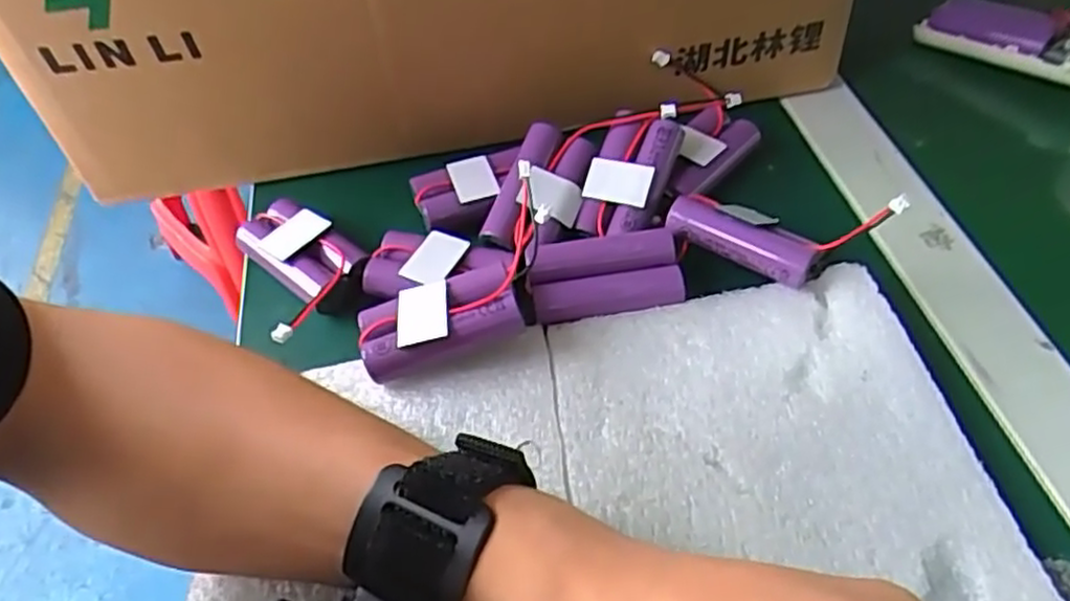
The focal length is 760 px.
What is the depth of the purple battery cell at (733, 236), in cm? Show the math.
Edge pixels: (669, 208), (810, 270)
True size ≈ 6.8 cm
Apparent size = √((810 - 669)² + (270 - 208)²) = 154 px
Distance from the camera = focal length × true size / apparent size = 760 × 6.8 / 154 = 33.6 cm
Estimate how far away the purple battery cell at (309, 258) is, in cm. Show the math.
Edge pixels: (251, 218), (357, 299)
True size ≈ 6.4 cm
Apparent size = √((357 - 251)² + (299 - 218)²) = 133 px
Distance from the camera = focal length × true size / apparent size = 760 × 6.4 / 133 = 36.6 cm
